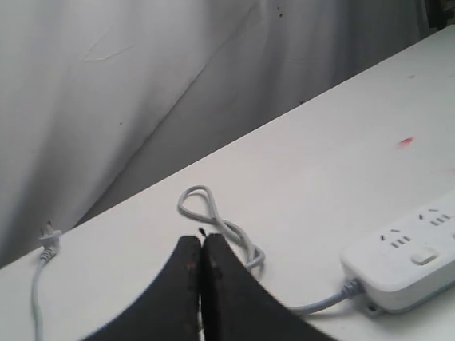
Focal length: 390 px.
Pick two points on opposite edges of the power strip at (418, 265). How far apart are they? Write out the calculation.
Real span ≈ 7.1 cm
Edges: (394, 222), (434, 294)
Apparent span = sqrt((434 - 394)^2 + (294 - 222)^2) = 82 px
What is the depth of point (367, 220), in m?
0.42
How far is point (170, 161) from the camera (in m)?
1.06
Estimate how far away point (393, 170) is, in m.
0.49
